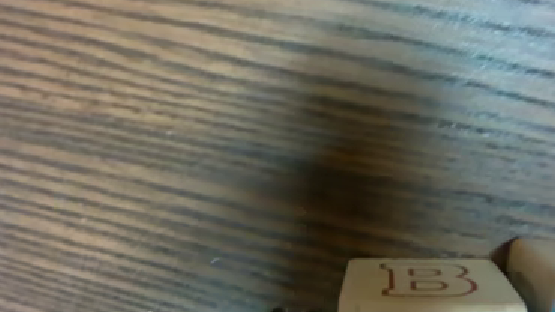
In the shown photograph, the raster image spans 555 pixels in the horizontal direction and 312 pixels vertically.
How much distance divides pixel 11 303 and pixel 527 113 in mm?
135

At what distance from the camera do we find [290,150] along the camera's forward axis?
111 millimetres

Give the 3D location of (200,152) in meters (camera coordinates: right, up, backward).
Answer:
(-0.018, 0.001, -0.116)

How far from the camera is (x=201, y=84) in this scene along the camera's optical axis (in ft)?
0.376

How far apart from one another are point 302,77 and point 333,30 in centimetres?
1.2

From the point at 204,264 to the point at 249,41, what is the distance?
0.176 ft

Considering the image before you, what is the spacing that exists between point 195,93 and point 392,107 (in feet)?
0.149

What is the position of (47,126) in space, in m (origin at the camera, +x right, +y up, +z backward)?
(-0.058, 0.007, -0.124)

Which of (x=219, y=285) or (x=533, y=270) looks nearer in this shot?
(x=533, y=270)

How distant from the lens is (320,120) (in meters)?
0.109

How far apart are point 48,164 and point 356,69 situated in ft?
0.263

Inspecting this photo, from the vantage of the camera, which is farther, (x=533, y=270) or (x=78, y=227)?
(x=78, y=227)

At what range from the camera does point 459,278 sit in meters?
0.091

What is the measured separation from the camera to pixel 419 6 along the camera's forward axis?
0.103 metres

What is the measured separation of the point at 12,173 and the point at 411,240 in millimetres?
101

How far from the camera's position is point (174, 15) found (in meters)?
0.115

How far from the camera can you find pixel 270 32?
110 mm

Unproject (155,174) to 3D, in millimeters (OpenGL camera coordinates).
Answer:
(-29, -5, -119)

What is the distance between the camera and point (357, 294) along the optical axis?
8.3cm

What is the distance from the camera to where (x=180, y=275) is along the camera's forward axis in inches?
4.68
